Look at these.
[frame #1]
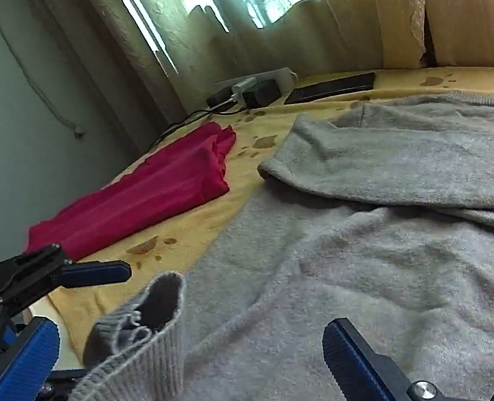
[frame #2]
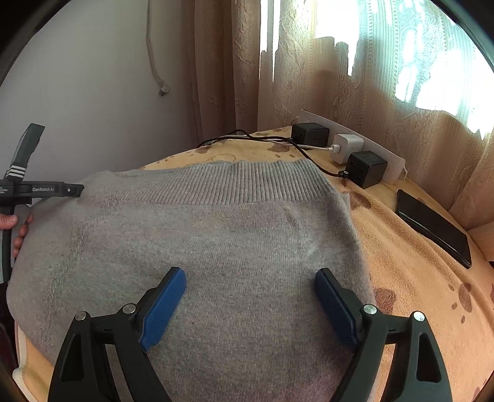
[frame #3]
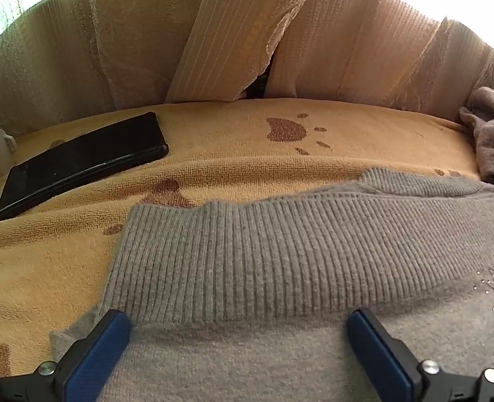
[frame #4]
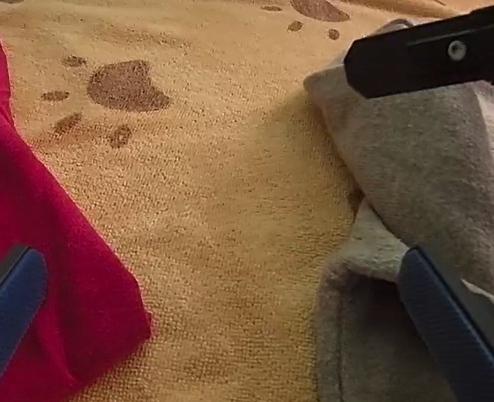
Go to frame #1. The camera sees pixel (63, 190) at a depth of 1.058 m.
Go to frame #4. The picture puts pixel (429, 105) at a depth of 0.140 m.
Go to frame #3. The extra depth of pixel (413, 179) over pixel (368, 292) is 0.073 m.
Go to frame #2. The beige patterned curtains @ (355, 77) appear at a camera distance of 0.259 m.
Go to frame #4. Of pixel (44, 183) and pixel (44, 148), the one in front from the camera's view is pixel (44, 183).
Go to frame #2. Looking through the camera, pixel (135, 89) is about 0.613 m away.
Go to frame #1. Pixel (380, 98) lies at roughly 0.441 m from the camera.
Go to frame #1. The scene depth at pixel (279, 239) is 0.274 m.
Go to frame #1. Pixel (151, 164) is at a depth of 0.541 m.
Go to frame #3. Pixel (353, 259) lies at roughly 0.118 m from the camera.
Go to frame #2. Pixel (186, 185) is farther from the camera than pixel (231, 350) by 0.116 m.
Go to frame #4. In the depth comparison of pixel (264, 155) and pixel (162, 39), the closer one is pixel (264, 155).
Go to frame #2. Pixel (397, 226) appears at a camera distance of 0.177 m.
